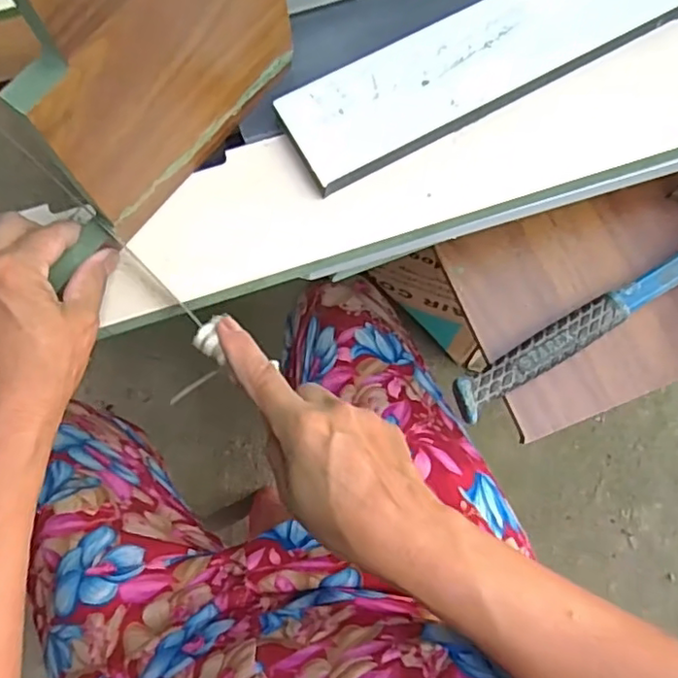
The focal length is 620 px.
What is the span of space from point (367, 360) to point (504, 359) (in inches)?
4.95

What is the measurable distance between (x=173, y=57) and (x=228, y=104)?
7.1 centimetres

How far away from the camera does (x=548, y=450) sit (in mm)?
986

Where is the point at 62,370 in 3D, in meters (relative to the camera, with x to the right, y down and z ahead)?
(-0.146, 0.017, 0.327)

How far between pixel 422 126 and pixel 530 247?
145 millimetres

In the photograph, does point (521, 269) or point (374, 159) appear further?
point (521, 269)

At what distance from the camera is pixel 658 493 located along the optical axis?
1.005 m

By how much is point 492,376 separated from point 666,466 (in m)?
0.742

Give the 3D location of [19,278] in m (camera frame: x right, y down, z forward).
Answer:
(-0.164, -0.031, 0.318)

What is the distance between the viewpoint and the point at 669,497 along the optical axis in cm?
100.5

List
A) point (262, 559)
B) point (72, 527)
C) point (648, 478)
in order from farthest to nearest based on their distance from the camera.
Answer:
point (648, 478), point (72, 527), point (262, 559)

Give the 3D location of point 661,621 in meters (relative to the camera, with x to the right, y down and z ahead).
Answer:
(0.496, 0.435, 0.946)

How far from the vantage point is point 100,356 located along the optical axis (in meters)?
0.974

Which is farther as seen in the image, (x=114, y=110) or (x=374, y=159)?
(x=374, y=159)

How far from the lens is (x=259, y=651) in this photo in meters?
0.342

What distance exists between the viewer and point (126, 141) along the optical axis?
33.6 cm

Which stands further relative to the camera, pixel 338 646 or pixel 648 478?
pixel 648 478

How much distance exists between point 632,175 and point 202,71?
29.0cm

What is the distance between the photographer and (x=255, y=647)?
0.346 metres

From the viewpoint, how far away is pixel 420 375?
1.755ft

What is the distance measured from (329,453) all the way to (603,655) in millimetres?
160

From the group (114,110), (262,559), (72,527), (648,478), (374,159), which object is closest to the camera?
(114,110)

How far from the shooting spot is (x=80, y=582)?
0.459m
